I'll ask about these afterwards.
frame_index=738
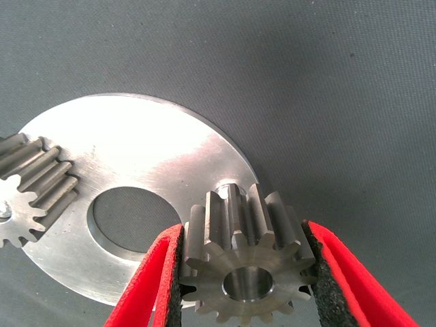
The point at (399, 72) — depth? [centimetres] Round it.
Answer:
roughly 11 cm
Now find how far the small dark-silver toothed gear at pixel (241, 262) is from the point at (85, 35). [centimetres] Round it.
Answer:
roughly 10 cm
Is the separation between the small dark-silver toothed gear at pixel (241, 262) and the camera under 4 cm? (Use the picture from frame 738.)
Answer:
no
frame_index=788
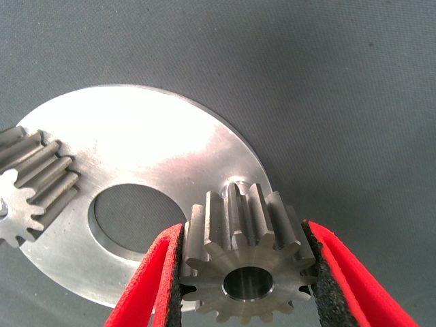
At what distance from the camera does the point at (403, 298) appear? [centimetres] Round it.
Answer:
roughly 16 cm
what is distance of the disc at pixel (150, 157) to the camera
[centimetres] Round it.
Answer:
roughly 11 cm
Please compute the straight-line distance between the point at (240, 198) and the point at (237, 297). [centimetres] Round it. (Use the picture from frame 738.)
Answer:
roughly 3 cm
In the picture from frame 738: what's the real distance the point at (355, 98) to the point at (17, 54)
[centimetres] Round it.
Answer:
roughly 14 cm
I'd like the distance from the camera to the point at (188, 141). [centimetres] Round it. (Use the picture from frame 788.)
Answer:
roughly 11 cm
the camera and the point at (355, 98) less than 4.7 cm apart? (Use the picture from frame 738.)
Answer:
no
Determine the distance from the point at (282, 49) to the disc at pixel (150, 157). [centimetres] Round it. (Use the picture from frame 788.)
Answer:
roughly 7 cm
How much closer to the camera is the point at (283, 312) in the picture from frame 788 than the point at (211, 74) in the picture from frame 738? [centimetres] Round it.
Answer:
2 cm
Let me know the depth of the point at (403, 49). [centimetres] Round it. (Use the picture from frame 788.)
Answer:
roughly 10 cm
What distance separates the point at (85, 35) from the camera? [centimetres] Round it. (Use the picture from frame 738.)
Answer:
roughly 10 cm
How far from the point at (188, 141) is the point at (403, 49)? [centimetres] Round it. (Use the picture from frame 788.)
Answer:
roughly 9 cm
